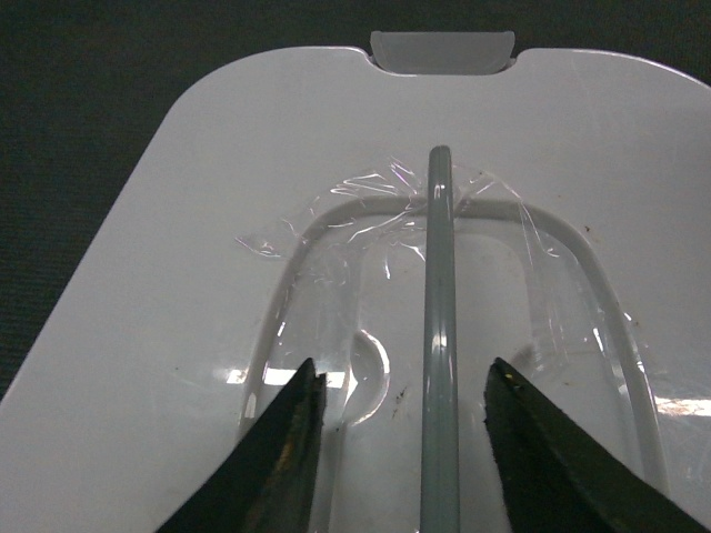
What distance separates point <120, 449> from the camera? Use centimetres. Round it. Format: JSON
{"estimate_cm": 11}
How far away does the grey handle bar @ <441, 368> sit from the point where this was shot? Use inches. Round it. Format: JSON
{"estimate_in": 4}
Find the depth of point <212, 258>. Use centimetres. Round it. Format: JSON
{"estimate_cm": 15}
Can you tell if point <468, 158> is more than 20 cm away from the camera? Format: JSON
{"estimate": false}
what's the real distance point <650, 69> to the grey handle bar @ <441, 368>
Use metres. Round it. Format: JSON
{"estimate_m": 0.17}
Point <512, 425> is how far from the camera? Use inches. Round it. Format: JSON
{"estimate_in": 3}
